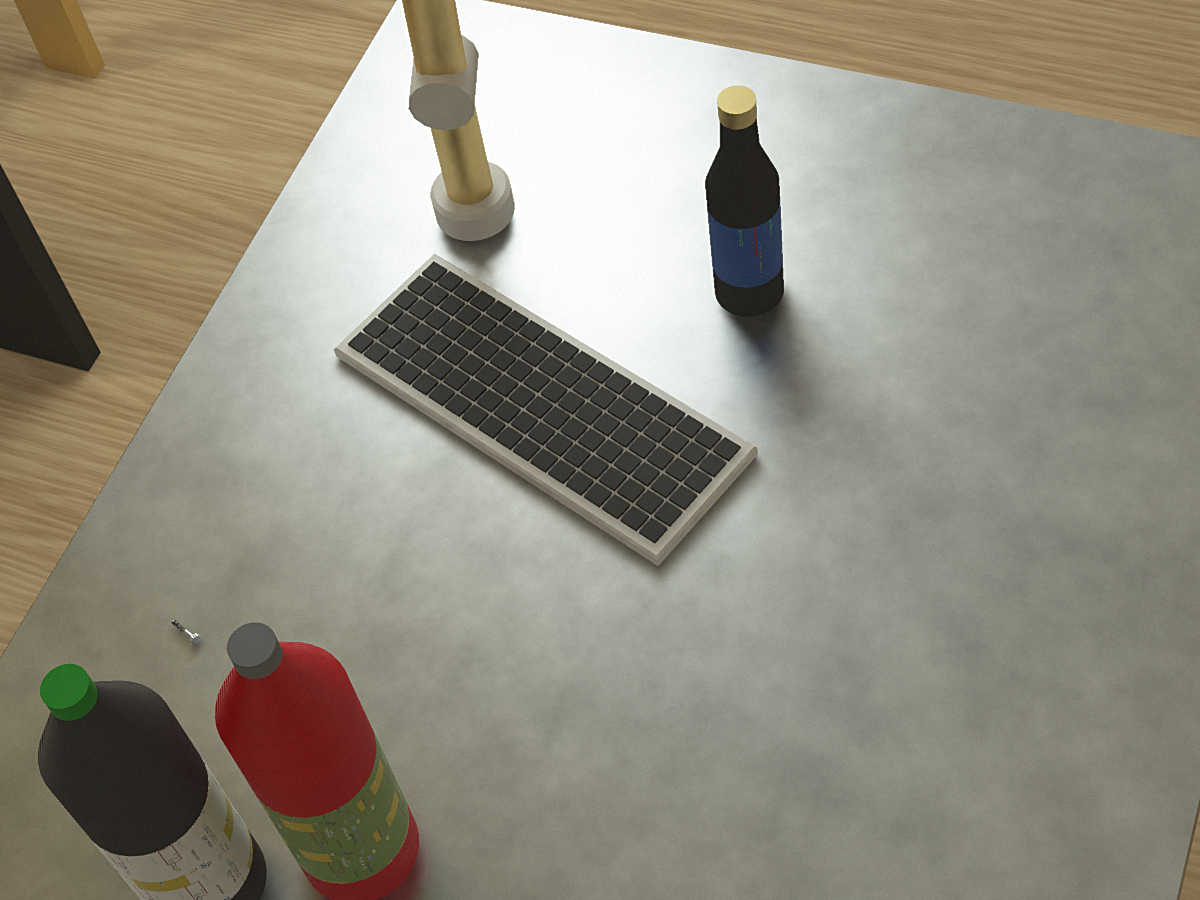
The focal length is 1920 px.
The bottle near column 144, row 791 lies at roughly 1.19 meters from the camera.
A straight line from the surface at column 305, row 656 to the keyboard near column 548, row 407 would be 0.45 meters long.
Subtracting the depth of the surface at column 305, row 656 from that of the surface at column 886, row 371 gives 0.40 meters.
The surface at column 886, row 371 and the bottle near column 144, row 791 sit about 0.71 meters from each other.
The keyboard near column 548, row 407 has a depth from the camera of 1.58 meters.
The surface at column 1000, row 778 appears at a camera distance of 1.38 meters.
